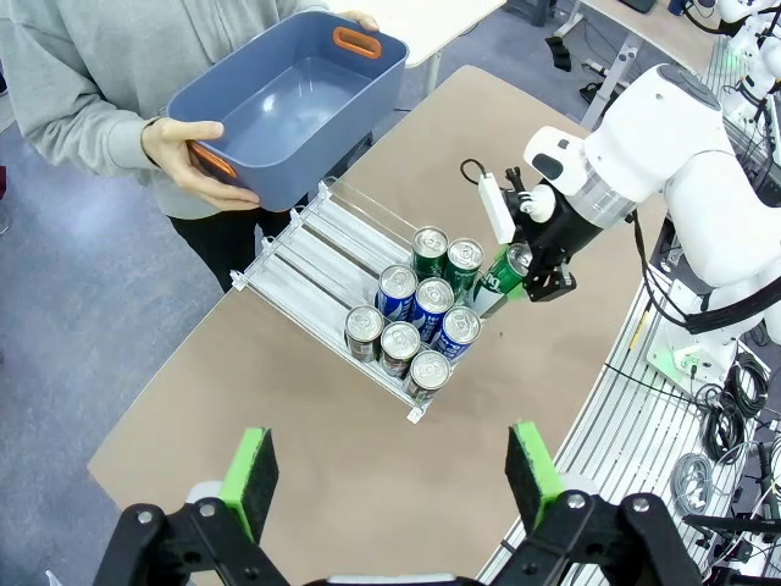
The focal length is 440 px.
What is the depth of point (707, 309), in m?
0.752
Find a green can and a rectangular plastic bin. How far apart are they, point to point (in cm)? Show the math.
Green can: at (465, 253), depth: about 60.6 cm
Rectangular plastic bin: at (308, 88), depth: about 59.4 cm
Difference across the image: about 33.6 cm
Depth difference = 60.6 - 59.4 = 1.2 cm
Straight-line distance = sqrt(difference across the image^2 + depth difference^2) = sqrt(33.6^2 + 1.2^2) = 33.6 cm
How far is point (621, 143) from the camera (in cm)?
34.2
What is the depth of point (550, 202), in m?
0.413
